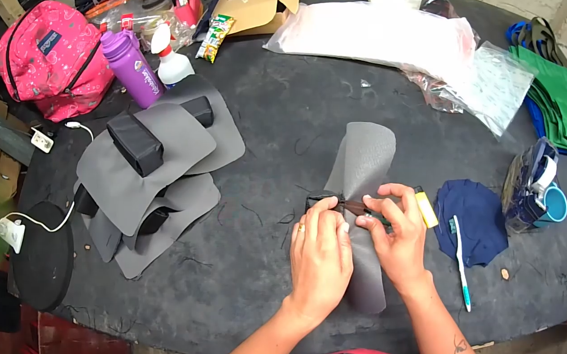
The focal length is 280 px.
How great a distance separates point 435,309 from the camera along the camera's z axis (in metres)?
0.288

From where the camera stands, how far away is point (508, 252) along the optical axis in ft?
1.336

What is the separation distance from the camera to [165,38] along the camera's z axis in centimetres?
50.2

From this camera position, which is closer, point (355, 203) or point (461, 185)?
point (355, 203)

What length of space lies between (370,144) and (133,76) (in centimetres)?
53.2

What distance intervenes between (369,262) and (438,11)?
2.387 feet

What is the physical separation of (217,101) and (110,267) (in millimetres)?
433

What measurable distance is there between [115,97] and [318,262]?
743 mm

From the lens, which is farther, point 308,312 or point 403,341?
point 403,341

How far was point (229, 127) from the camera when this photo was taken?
57.4cm

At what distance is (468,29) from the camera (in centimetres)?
46.9

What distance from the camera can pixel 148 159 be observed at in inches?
16.90

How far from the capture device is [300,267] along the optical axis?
0.295 metres

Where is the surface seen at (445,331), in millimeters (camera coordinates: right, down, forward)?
(212, 200, 275)

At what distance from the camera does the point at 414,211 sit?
0.309 metres

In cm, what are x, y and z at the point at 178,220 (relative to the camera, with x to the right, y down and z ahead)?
(-20.4, 7.9, 50.3)

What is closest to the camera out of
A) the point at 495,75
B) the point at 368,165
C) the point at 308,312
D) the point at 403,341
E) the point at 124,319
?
the point at 308,312

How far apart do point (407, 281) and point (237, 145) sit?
0.406m

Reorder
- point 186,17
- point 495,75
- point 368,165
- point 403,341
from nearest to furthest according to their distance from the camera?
1. point 368,165
2. point 403,341
3. point 495,75
4. point 186,17

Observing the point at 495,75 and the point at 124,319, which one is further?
the point at 495,75

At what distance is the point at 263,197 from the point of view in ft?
1.679

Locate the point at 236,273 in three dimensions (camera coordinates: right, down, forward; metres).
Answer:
(-0.083, 0.167, 0.457)

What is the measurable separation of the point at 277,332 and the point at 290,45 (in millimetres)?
633
